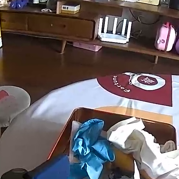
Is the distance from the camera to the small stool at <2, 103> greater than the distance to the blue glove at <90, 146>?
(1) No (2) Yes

2

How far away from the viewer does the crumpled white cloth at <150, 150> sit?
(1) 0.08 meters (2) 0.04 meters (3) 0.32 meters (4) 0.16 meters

3

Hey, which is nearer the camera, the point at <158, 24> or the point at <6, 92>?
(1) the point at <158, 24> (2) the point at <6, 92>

2

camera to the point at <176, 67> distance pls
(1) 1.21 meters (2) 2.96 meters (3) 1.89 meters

3

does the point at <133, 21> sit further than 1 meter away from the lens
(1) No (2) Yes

2

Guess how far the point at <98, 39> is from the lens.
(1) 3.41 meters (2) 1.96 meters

2

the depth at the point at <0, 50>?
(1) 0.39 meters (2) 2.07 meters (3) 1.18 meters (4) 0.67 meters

2

